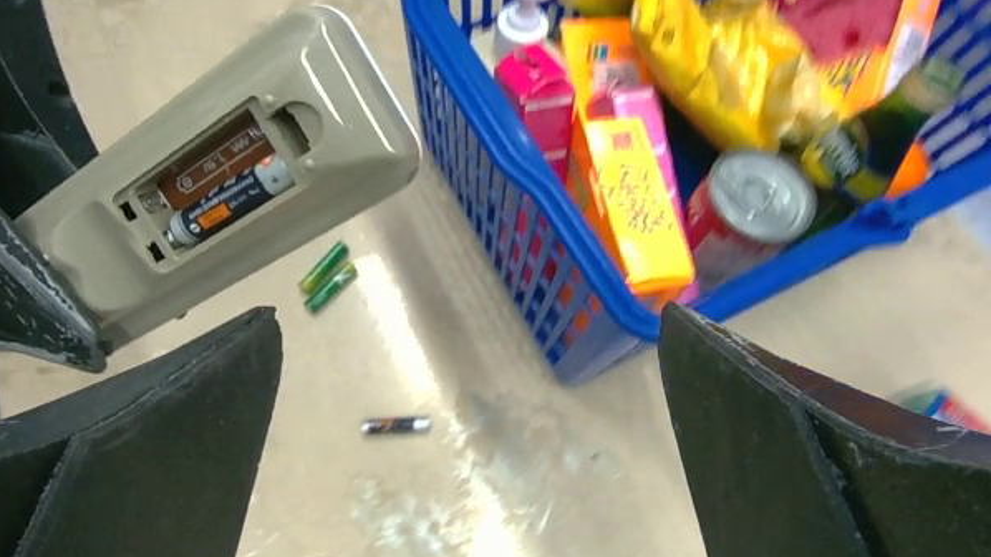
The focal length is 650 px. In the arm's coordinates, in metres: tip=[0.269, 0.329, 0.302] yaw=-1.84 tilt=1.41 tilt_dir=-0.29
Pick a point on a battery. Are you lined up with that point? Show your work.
Battery: at (246, 193)
Where the gripper would land, going straight down: (431, 507)
Error right in the picture ~ -0.056 m
Error up in the picture ~ 0.033 m
Picture right, in the arm's axes = (cos(yaw), sin(yaw)) = (cos(-1.84), sin(-1.84)) = (-0.266, -0.964)
Picture up, in the arm's axes = (-sin(yaw), cos(yaw)) = (0.964, -0.266)
Move = error right * picture right + error up * picture up = -0.056 * (-0.266, -0.964) + 0.033 * (0.964, -0.266) = (0.047, 0.045) m
Target = tip + move = (0.269, 0.329) + (0.047, 0.045) = (0.316, 0.374) m
Length of the move = sqrt(0.047**2 + 0.045**2) = 0.065 m
Lined up (within 0.02 m)? 0.065 >= 0.02, so no
